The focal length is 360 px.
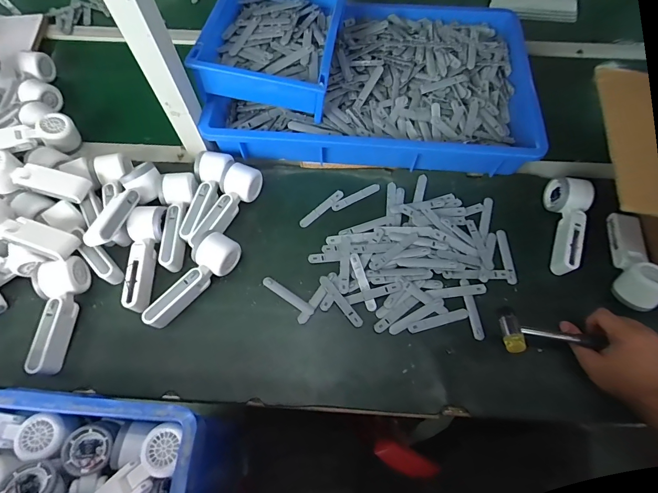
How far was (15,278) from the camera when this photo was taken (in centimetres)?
58.2

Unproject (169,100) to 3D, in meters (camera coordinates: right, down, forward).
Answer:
(-0.242, -0.222, 0.552)

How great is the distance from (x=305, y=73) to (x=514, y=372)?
57.4cm

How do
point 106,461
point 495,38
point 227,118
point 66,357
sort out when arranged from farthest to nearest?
point 495,38 > point 227,118 > point 66,357 > point 106,461

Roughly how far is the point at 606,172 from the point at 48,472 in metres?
0.987

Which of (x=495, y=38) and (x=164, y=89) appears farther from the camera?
(x=495, y=38)

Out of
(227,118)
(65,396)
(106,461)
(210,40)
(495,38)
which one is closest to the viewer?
(65,396)

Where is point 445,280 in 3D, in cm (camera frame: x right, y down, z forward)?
(18.8, 5.5, 58.6)

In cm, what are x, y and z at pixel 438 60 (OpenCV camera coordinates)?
(21.0, -35.9, 69.9)

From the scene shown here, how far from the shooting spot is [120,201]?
0.567 metres

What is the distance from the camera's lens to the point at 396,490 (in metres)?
0.525

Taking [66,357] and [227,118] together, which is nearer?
[66,357]

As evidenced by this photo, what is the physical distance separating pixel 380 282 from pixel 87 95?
79.2 cm

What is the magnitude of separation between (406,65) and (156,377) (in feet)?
2.296

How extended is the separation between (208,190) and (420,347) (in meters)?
0.425

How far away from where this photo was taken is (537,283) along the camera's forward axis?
58.4 centimetres

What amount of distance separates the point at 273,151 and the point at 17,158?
0.442 meters

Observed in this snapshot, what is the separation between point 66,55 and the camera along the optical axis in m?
0.789

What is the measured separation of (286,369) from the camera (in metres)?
0.529

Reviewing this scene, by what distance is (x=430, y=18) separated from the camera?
0.764 m

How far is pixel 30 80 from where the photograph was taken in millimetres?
719

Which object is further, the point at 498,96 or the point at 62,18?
the point at 62,18

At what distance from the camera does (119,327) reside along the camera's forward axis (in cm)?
56.3
